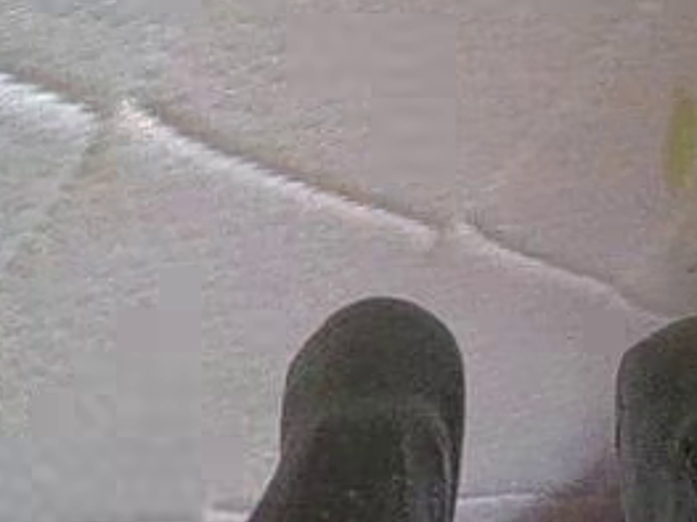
<question>Point (133, 25) or point (629, 377): which one is nearer the camera?</question>
<answer>Point (629, 377).</answer>
<question>What distance separates point (155, 258) from the camera? A rough figure will do. Say it as you would aloud.</question>
<answer>Two hundred thirty-two millimetres.</answer>
<question>Could you estimate how far point (443, 125) is from the camera? A rough figure will do. Say it as you would aloud.</question>
<answer>Two hundred fifty-six millimetres.</answer>
<question>How far apart, point to point, are point (634, 393) and point (30, 298)? A rough figure will do. Say it as you would aloud.</question>
<answer>One hundred fifty-six millimetres.</answer>
<question>Find the depth of point (30, 298). A rough figure will do. Say it as you would aloud.</question>
<answer>Two hundred twenty millimetres.</answer>
<question>Point (581, 184) vs point (634, 393), which is nearer the lens?</question>
<answer>Point (634, 393).</answer>
<question>What's the 3D distance point (581, 184) to point (133, 25)? A rough figure will do. Say it as you would aloud.</question>
<answer>One hundred sixty-five millimetres.</answer>
